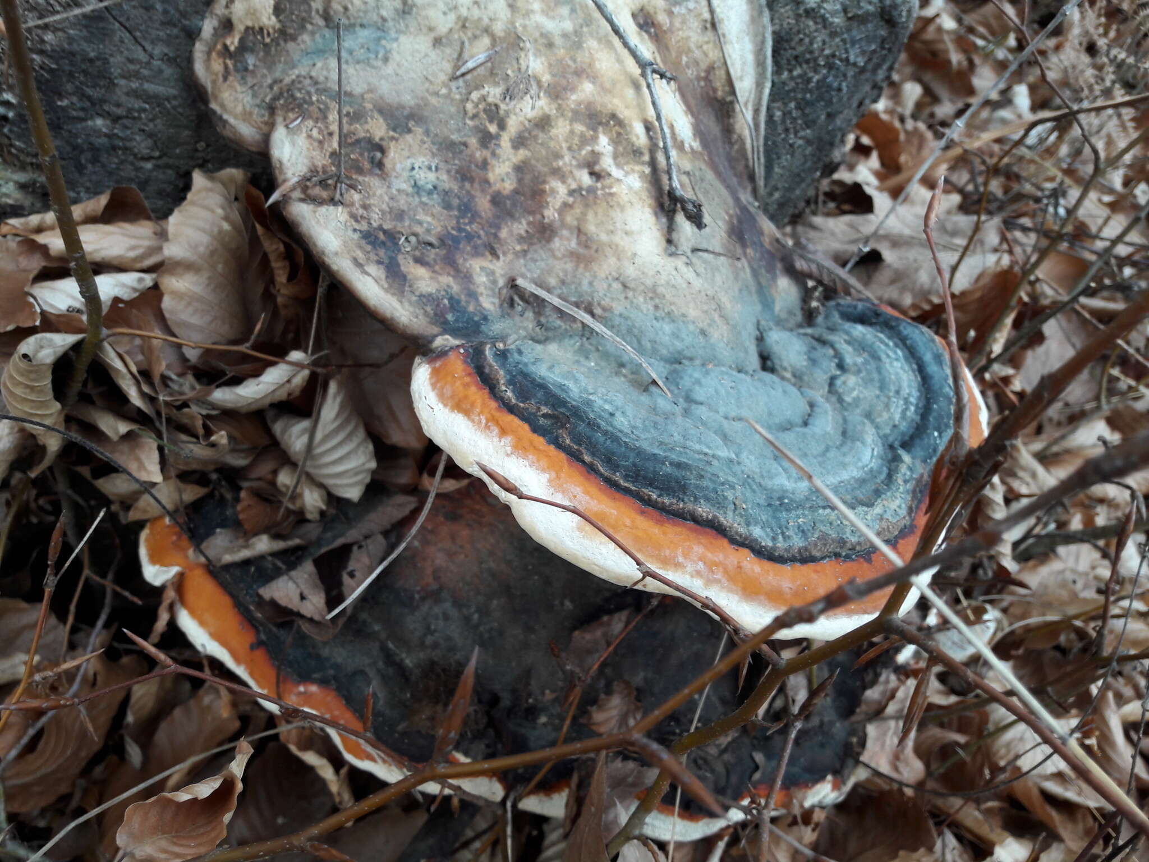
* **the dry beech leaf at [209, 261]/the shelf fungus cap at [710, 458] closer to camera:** shelf fungus cap
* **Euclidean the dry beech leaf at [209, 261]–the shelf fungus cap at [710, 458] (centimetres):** 23.5
